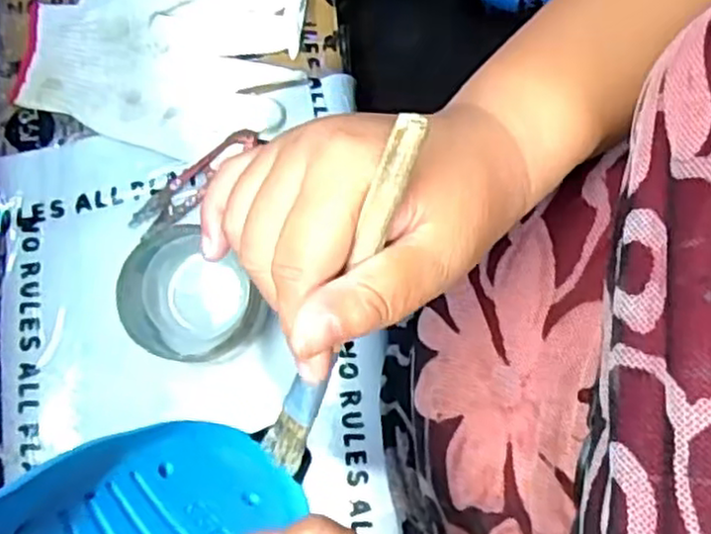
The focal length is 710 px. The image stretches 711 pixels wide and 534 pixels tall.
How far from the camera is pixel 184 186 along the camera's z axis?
49.7cm

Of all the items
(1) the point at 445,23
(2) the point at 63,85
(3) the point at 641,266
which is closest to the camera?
(3) the point at 641,266

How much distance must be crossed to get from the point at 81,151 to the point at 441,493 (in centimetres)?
34.1

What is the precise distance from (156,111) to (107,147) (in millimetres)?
43

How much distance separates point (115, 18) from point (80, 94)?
0.200ft

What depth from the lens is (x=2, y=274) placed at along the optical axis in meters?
0.495

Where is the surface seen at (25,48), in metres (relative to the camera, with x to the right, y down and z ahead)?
(-0.239, -0.159, 0.522)

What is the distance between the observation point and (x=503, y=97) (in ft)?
0.893

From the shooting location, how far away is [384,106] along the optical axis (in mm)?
581

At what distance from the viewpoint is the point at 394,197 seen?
0.220 meters

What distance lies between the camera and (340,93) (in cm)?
51.3

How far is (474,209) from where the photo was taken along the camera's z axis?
242 millimetres

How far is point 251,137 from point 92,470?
299 mm

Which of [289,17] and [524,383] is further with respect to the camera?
[289,17]

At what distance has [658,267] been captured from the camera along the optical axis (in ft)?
0.723

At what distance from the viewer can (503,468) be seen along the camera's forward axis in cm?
30.8

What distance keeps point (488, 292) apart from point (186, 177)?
10.14 inches

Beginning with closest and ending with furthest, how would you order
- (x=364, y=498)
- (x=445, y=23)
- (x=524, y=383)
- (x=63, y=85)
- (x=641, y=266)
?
(x=641, y=266) → (x=524, y=383) → (x=364, y=498) → (x=63, y=85) → (x=445, y=23)

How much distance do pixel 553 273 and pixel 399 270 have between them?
4.10 inches

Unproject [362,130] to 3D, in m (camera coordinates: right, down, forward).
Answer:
(0.002, -0.046, 0.236)

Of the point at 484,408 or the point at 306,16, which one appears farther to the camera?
the point at 306,16

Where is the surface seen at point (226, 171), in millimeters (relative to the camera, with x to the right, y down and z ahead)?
(-51, -38, 282)
